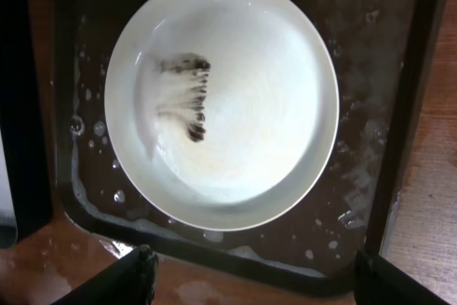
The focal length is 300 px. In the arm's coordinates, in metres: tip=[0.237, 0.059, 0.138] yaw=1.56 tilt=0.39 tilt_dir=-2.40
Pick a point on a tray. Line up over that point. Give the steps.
Tray: pixel (376, 20)
Where the gripper would land: (304, 171)
Offset right in the image: about 0.046 m
Offset up in the image: about 0.108 m
Image right, in the arm's axes = (cos(yaw), sin(yaw)) = (cos(1.56), sin(1.56)) = (0.011, 1.000)
Image up, in the arm's axes = (-sin(yaw), cos(yaw)) = (-1.000, 0.011)
Move = offset right * image right + offset up * image up = 0.046 * (0.011, 1.000) + 0.108 * (-1.000, 0.011) = (-0.107, 0.047) m
Goal = tip + move = (0.237, 0.059) + (-0.107, 0.047) = (0.130, 0.106) m
Distance to move = sqrt((-0.107)^2 + 0.047^2) = 0.117 m
Lined up before moving (within 0.02 m)? 0.117 >= 0.02, so no
